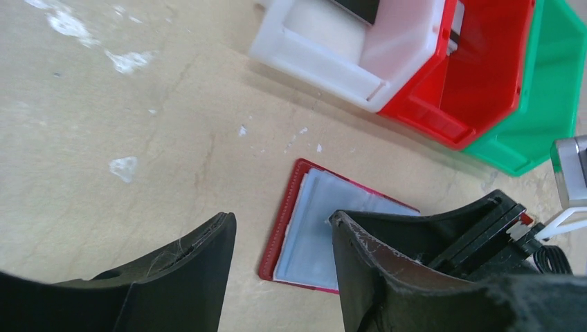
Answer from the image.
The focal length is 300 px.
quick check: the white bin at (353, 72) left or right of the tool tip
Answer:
right
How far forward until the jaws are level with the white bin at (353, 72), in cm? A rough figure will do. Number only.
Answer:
12
